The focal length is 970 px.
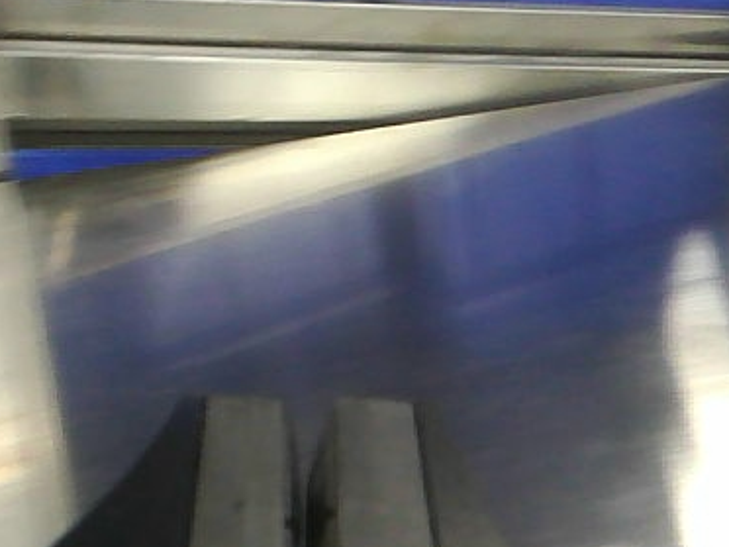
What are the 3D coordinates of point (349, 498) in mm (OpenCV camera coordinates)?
(-1, 21, 91)

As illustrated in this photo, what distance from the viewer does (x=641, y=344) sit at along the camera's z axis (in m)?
0.41

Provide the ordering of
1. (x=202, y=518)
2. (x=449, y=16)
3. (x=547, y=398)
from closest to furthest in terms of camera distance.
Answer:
(x=202, y=518), (x=547, y=398), (x=449, y=16)

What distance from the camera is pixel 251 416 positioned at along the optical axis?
0.10 metres

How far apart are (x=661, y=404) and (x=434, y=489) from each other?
29.7cm

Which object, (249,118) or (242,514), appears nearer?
(242,514)

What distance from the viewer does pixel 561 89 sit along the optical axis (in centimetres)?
63.9

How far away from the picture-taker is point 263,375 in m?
0.38

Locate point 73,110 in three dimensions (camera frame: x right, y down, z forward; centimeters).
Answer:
(-17.2, -9.7, 56.3)

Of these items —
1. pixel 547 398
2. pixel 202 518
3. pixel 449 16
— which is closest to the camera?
pixel 202 518

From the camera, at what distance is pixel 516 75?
2.077 ft

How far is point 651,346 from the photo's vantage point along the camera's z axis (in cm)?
40.7

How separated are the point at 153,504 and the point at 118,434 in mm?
269

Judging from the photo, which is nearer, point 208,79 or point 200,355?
point 200,355

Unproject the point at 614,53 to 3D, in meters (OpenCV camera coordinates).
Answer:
(0.170, -0.150, 0.677)

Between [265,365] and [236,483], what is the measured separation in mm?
296

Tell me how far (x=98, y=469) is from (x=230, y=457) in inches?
9.90

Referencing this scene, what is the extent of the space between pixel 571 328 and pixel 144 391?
17.9cm

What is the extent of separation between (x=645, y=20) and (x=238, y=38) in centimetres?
31.8

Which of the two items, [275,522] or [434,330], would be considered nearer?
[275,522]

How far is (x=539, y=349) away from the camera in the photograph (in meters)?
0.40

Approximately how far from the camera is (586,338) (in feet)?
1.34

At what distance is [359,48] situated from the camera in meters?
0.61
